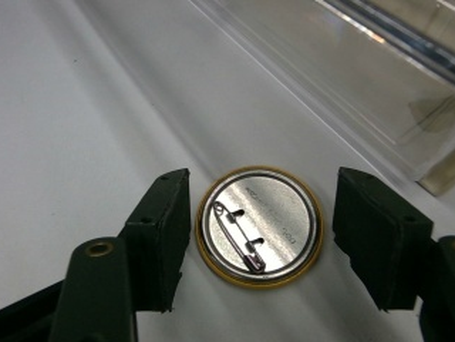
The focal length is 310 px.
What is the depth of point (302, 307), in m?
0.095
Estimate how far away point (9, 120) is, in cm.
13.8
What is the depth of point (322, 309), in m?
0.094
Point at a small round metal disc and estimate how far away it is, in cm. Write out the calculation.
Pixel: (259, 228)
Endpoints: (196, 227), (322, 227)
Size in pixels = 322 - 196 = 126 px
Physical size ≈ 4.3 cm
Distance from the camera = focal length * physical size / size in pixels = 310 * 4.3 / 126 = 10.6 cm
